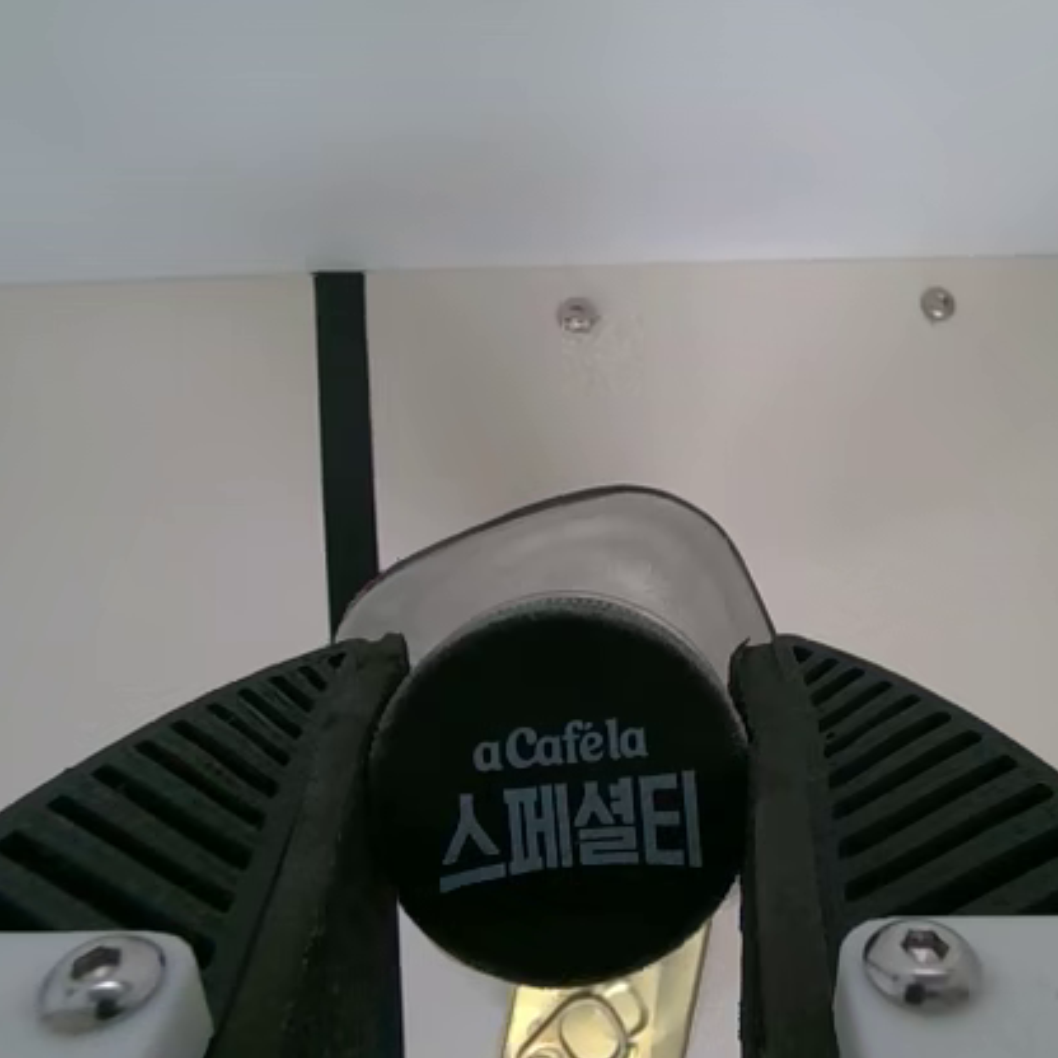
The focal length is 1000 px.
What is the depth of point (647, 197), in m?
0.34
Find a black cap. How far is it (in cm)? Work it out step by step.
Location: (560, 754)
Edge pixels: (558, 601), (558, 985)
Apparent span = 985 - 601 = 384 px
Physical span ≈ 3.8 cm
Distance = focal length · physical span / apparent span = 1000 · 3.8 / 384 = 9.9 cm
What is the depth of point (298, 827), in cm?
8.5
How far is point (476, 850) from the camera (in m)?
0.10
